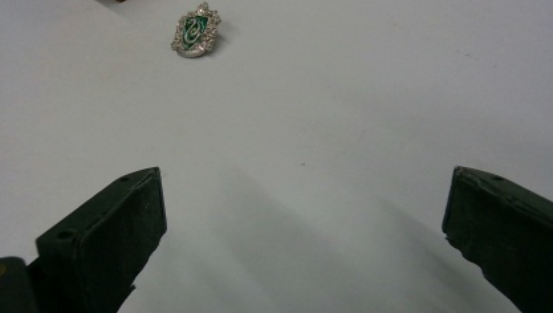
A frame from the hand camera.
Q: What is the depth separation between point column 90, row 220 and the little green badge at column 195, row 28, the farther of the two? [cm] No need to be exact.
A: ~12 cm
Q: Tell me the distance from the camera to point column 81, row 86. [cm] No need to be exact.
A: ~18 cm
Q: Which is further off, point column 145, row 215 or point column 182, row 76?
A: point column 182, row 76
Q: Quick one: depth of point column 337, row 157? [cm] No need to be exact.
A: ~13 cm
Q: Tell me the distance from the camera to point column 211, row 98. [cm] No need to be exact.
A: ~16 cm
Q: What is the depth value of point column 326, row 84? [cm] No need to be exact.
A: ~16 cm
